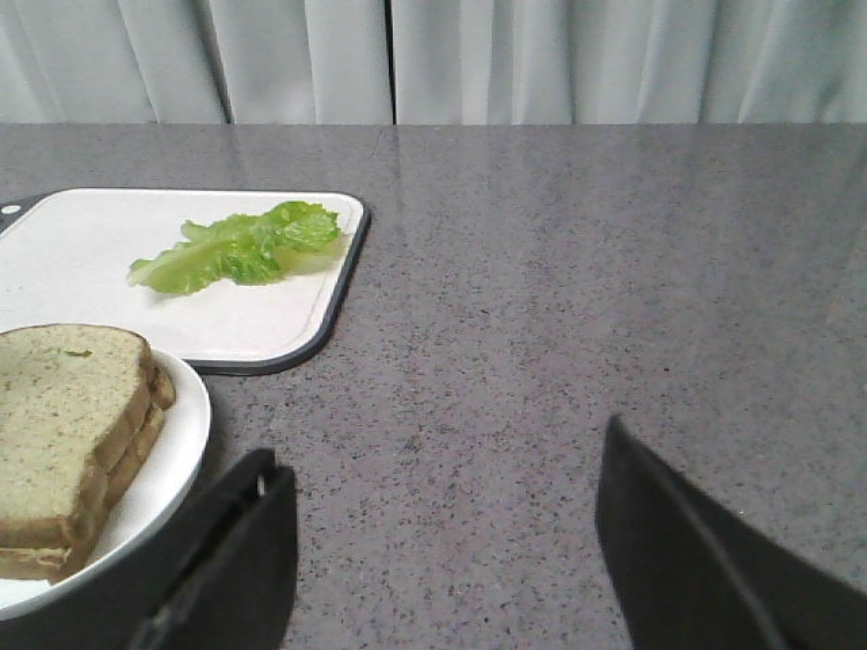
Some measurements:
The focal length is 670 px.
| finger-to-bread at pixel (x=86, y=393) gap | 29.2 centimetres |
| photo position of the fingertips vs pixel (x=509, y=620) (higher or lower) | higher |
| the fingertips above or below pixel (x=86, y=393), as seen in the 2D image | below |
